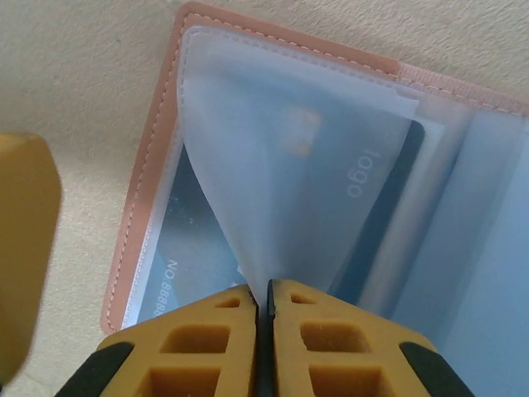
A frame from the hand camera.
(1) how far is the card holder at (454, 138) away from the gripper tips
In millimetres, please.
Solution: approximately 58 mm
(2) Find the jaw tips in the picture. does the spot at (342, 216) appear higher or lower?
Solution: higher
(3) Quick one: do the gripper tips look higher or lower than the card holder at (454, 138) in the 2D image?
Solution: lower
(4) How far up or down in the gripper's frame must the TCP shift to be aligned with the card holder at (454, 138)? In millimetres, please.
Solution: 38 mm up
